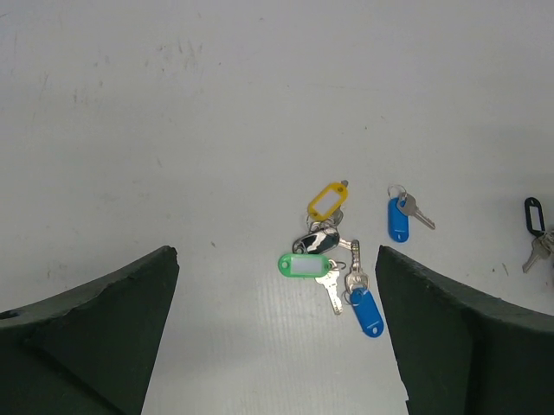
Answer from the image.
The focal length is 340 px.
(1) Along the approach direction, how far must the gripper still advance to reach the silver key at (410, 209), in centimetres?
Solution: Approximately 15.1 centimetres.
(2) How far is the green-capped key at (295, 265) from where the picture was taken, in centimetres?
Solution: The camera is 31.4 centimetres from the green-capped key at (295, 265).
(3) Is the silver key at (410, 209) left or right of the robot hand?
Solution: right
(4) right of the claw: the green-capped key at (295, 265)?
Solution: Yes
